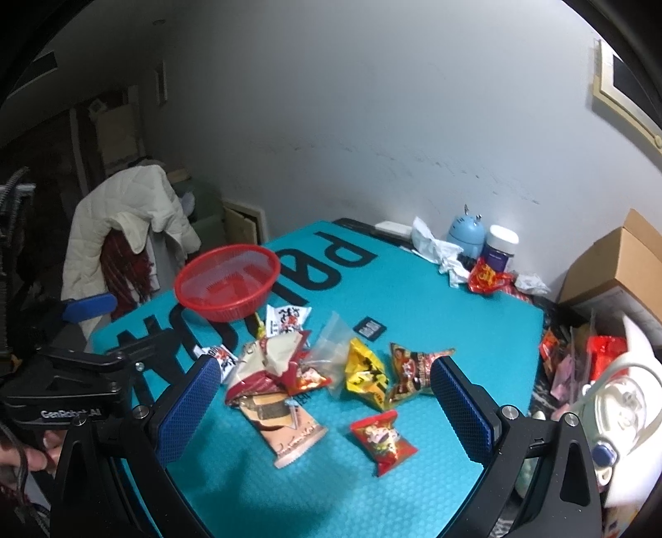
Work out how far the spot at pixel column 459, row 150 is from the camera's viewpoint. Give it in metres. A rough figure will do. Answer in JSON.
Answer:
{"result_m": 0.43}
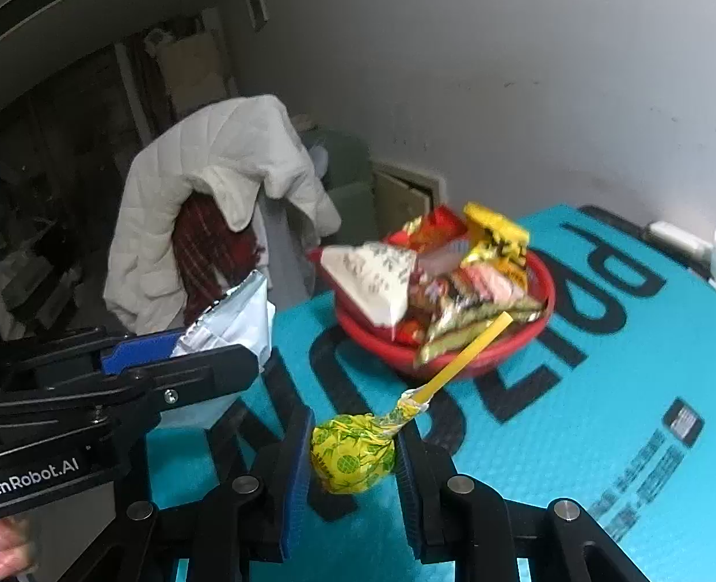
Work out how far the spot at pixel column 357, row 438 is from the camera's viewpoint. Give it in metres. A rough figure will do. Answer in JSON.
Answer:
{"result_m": 0.10}
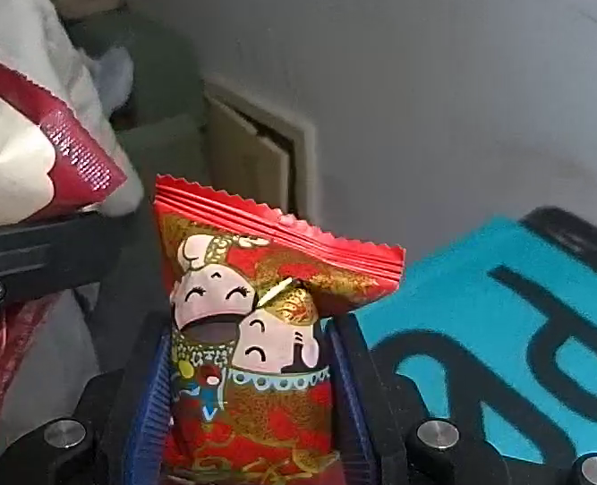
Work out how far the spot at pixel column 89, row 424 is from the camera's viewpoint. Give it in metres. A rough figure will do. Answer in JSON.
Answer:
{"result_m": 0.08}
